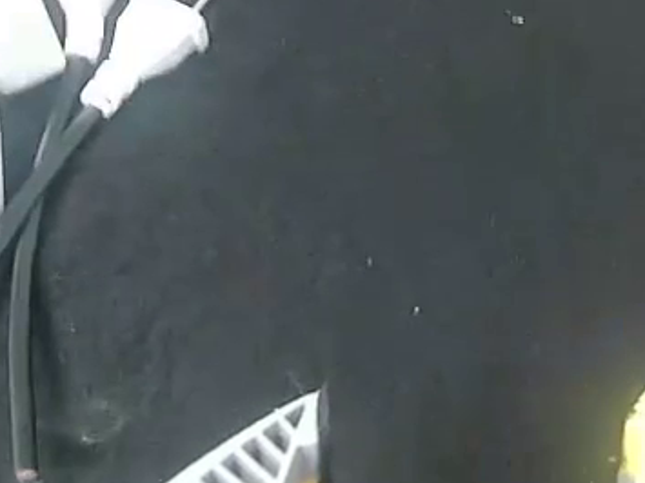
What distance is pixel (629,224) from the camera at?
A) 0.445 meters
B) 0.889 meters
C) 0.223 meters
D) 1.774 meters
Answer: C
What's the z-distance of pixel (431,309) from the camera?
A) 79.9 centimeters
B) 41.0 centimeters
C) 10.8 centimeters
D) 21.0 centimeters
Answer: D
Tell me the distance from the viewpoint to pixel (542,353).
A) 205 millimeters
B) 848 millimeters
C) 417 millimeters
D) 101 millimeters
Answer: A
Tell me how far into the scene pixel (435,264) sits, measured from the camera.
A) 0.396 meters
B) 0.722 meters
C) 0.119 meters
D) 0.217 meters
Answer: D
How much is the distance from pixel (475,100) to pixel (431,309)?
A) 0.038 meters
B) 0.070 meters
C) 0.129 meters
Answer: B
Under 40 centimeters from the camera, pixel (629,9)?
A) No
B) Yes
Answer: B
